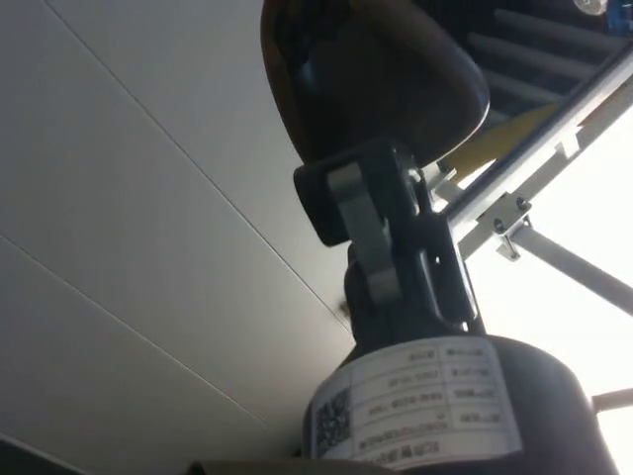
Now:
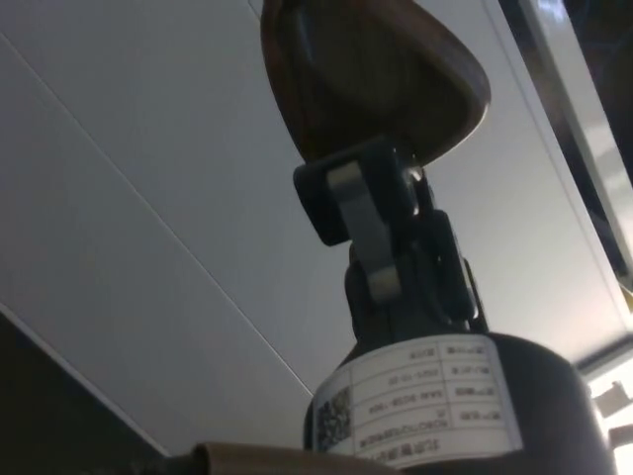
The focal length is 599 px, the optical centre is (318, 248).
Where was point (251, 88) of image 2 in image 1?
[35, 55]
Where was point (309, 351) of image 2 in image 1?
[153, 311]
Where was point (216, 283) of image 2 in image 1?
[40, 264]
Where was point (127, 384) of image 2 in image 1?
out of view
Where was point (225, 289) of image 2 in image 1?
[51, 268]
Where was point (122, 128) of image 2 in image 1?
out of view
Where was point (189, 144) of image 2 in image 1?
out of view
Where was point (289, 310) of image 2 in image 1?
[124, 275]
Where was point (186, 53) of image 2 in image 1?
out of view
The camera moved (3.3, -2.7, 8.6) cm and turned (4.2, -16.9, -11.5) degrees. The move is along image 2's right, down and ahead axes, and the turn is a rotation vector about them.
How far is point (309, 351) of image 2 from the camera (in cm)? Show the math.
Same point in image 1: (153, 311)
Lens distortion: small
Corrected for the turn = (153, 311) rotated by (-4.2, 16.9, 11.5) degrees = (319, 337)
Disparity in y = 337 - 351 = -14 px
Pixels from centre = 337 - 248 = 89 px
Depth = (focal length * move down - pixels from centre * move ahead) / disparity = (599 * (-2.7) - 89 * 8.6) / (-14) = (-1617.3 - 765.4) / (-14) = -2382.7 / (-14) = 170.2 cm
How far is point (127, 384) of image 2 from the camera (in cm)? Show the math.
Same point in image 1: out of view, so can't triangulate
Depth ~ 162.5 cm
